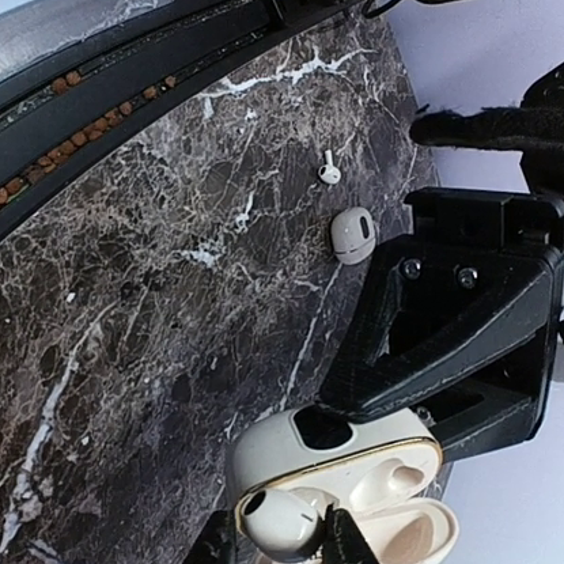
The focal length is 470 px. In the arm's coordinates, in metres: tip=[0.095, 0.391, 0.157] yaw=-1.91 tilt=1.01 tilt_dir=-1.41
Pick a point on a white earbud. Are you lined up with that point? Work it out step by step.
White earbud: pixel (286, 529)
Where the gripper would land if lowered vertically: (279, 529)
Error right in the picture ≈ -0.002 m
Error up in the picture ≈ 0.002 m
Picture right, in the arm's axes = (cos(yaw), sin(yaw)) = (cos(-1.91), sin(-1.91)) = (-0.333, -0.943)
Picture up, in the arm's axes = (-sin(yaw), cos(yaw)) = (0.943, -0.333)
Move = error right × picture right + error up × picture up = -0.002 × (-0.333, -0.943) + 0.002 × (0.943, -0.333) = (0.003, 0.001) m
Target = tip + move = (0.095, 0.391) + (0.003, 0.001) = (0.098, 0.392) m
Length of the move = √(0.003² + 0.001²) = 0.003 m
Lined up (within 0.02 m)? 0.003 < 0.02, so yes
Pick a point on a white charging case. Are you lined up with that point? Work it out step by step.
White charging case: pixel (374, 474)
Where the gripper would land if lowered vertically: (279, 529)
Error right in the picture ≈ 0.021 m
Error up in the picture ≈ 0.009 m
Picture right, in the arm's axes = (cos(yaw), sin(yaw)) = (cos(-1.91), sin(-1.91)) = (-0.333, -0.943)
Picture up, in the arm's axes = (-sin(yaw), cos(yaw)) = (0.943, -0.333)
Move = error right × picture right + error up × picture up = 0.021 × (-0.333, -0.943) + 0.009 × (0.943, -0.333) = (0.001, -0.023) m
Target = tip + move = (0.095, 0.391) + (0.001, -0.023) = (0.096, 0.368) m
Length of the move = √(0.001² + (-0.023)²) = 0.023 m
Lined up (within 0.02 m)? 0.023 ≥ 0.02, so no
